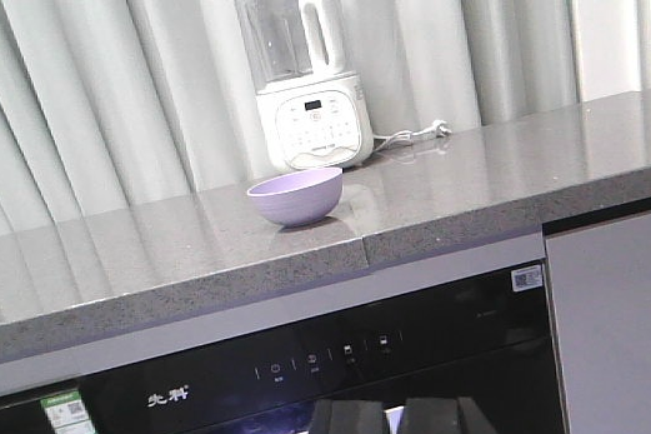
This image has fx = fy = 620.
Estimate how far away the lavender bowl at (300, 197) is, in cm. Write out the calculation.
True size ≈ 11.4 cm
Edges: (258, 208), (341, 187)
Size in pixels = √((341 − 258)² + (208 − 187)²) = 86 px
Distance = focal length × true size / size in pixels = 620 × 11.4 / 86 = 82.2 cm
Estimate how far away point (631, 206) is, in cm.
79.6
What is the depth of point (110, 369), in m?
0.756
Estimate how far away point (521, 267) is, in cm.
79.4
